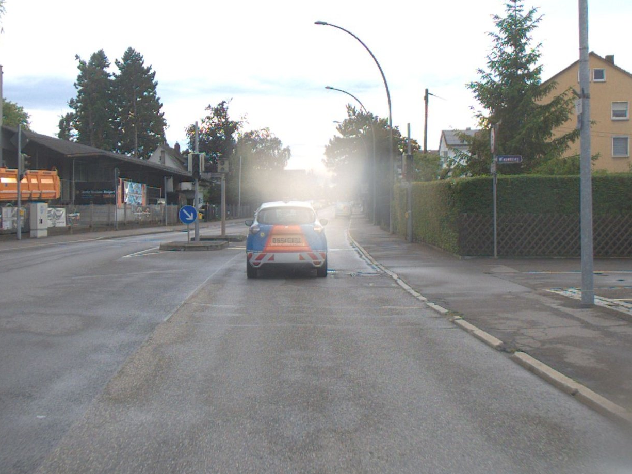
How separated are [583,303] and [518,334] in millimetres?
2640

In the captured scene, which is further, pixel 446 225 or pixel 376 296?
pixel 446 225

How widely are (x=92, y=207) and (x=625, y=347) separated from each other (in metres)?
36.1

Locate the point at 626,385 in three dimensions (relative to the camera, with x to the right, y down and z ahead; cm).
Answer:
(250, 114, 695)

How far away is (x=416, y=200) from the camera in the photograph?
31.1 meters

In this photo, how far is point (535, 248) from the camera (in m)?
21.4

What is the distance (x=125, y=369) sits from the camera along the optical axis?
755cm

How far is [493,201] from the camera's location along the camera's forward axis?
2167cm

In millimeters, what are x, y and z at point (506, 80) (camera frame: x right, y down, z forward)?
(7242, -5708, 32117)

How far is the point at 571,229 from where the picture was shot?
20.8 metres

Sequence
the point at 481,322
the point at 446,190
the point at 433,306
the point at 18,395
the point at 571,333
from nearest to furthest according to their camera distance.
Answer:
1. the point at 18,395
2. the point at 571,333
3. the point at 481,322
4. the point at 433,306
5. the point at 446,190

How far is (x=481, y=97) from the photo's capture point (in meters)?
31.4

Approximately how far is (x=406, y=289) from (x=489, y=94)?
18180 mm

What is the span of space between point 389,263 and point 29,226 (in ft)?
71.2

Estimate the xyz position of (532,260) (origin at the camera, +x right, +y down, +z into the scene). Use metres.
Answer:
(5.11, 0.53, 20.16)

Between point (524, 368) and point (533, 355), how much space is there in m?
0.37

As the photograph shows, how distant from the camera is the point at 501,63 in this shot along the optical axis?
32.5 meters

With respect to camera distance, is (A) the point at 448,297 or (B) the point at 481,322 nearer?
(B) the point at 481,322

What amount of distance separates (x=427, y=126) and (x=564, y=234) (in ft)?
63.7

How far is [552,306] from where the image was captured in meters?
11.8

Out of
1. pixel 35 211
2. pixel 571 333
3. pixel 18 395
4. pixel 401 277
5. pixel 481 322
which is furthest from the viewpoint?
pixel 35 211

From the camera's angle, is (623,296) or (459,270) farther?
(459,270)

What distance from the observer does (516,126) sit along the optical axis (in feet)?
105
